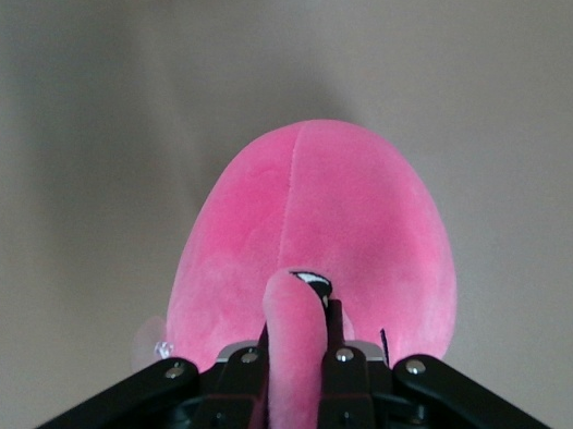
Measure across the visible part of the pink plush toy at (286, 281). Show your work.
Real span ≈ 15.0 cm
Edge pixels: (173, 343), (432, 202)
Span in the image = √((432 - 173)² + (343 - 202)²) = 295 px
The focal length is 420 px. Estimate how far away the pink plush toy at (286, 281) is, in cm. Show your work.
Distance = focal length · real span / span in the image = 420 · 15.0 / 295 = 21.4 cm
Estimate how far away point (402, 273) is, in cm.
20.4
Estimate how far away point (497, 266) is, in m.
0.36
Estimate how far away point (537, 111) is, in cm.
36.6
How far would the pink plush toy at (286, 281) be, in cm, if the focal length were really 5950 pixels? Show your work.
Distance = focal length · real span / span in the image = 5950 · 15.0 / 295 = 302.5 cm
